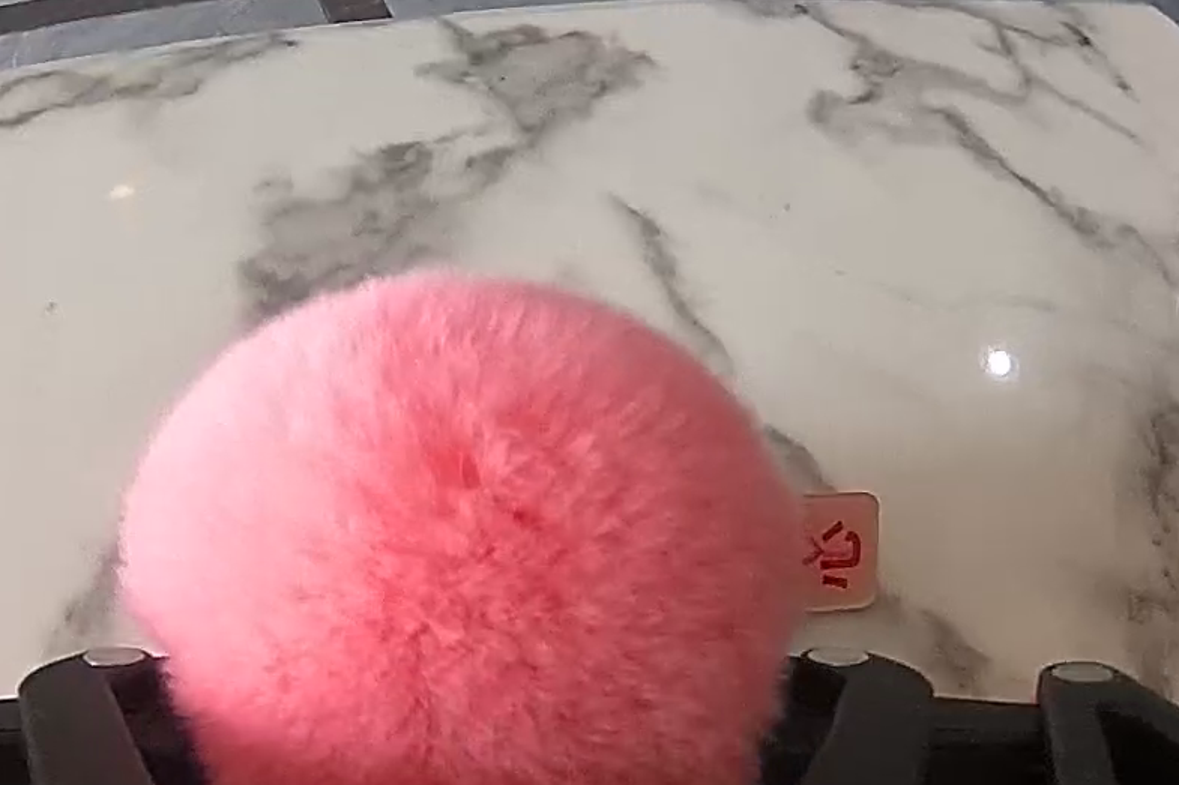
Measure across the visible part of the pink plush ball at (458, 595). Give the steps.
True size: about 6.9 cm
Endpoints: (125, 595), (798, 595)
Size in the image = 798 - 125 = 673 px
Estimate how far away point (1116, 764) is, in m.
0.08
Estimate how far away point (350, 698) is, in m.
0.10
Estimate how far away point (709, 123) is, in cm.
26.5
